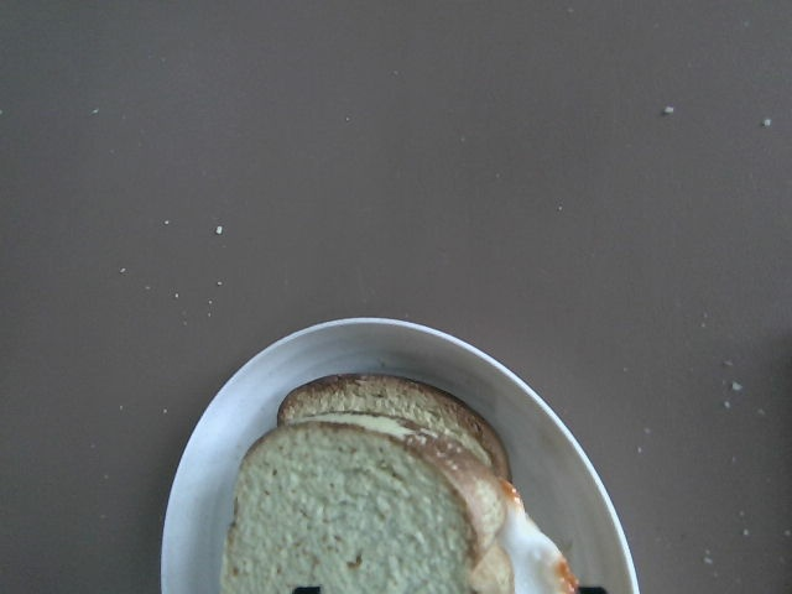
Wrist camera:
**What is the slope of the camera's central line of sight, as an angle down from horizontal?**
63°

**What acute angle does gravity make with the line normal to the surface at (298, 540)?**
2°

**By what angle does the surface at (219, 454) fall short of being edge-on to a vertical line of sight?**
61°

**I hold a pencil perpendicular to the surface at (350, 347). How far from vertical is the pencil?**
36°

